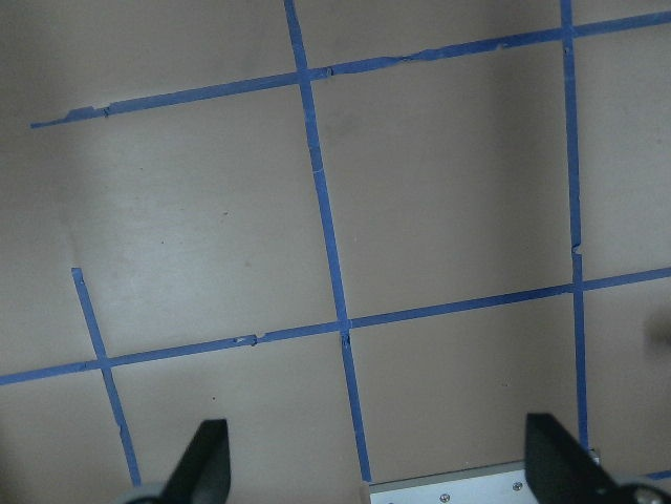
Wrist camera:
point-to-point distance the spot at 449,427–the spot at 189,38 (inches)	18.2
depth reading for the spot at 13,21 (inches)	16.5
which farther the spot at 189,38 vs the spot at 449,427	spot at 449,427
